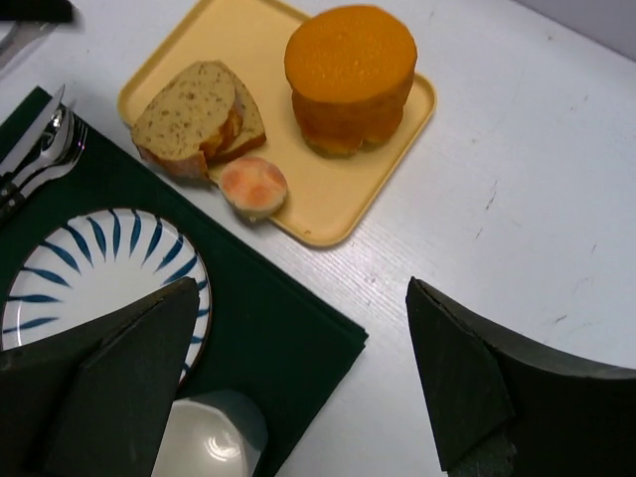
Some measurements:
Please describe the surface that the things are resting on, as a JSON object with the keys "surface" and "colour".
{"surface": "tabletop", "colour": "white"}
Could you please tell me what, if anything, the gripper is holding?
The gripper isn't holding anything between its fingers.
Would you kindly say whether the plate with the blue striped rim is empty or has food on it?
The part of the plate that can be seen is empty.
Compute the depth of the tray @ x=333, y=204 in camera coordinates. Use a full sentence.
In camera coordinates, the tray @ x=333, y=204 has a depth of 15.4 inches.
